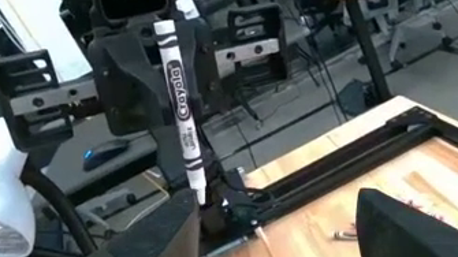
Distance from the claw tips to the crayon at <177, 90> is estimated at 12.5 centimeters.
